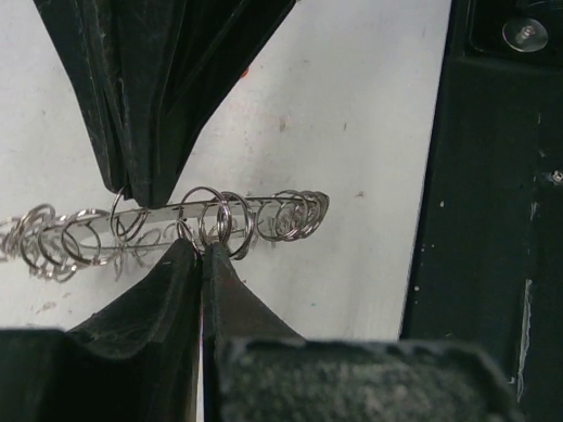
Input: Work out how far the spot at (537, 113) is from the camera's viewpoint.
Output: 13.3 inches
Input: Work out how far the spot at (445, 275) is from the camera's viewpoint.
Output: 11.8 inches
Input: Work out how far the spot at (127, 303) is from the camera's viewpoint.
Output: 3.5 inches
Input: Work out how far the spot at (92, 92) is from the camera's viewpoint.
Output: 4.4 inches
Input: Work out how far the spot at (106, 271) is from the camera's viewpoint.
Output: 11.3 inches
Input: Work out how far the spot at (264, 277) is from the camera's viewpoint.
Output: 11.5 inches
